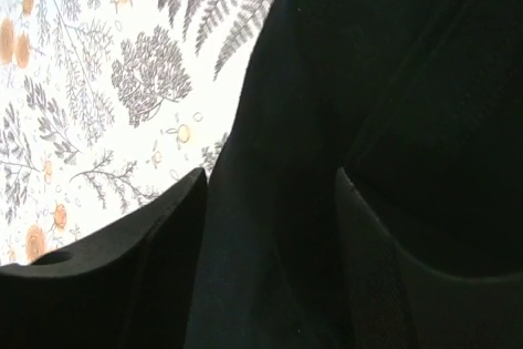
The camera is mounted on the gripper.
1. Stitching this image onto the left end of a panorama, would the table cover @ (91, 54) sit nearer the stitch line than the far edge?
no
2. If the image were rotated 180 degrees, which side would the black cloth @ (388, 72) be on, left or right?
left
